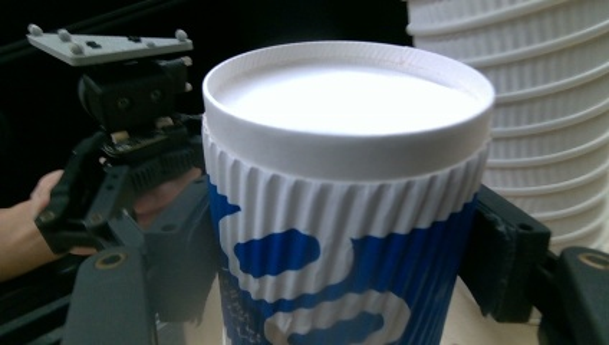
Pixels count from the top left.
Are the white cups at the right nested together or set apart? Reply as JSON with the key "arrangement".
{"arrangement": "nested together"}
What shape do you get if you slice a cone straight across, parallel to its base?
Slicing a right circular cone parallel to its base gives a circle.
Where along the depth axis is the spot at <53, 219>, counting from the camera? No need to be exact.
0.14 meters
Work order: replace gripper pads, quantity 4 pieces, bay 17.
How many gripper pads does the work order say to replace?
4 pieces
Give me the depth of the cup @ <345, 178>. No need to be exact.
0.05 meters
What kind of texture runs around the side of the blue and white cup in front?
Ridged, with upright ribs
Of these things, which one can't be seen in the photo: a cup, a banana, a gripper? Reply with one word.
Banana
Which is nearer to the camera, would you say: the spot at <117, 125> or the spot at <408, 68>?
the spot at <408, 68>
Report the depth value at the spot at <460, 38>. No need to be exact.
0.12 meters
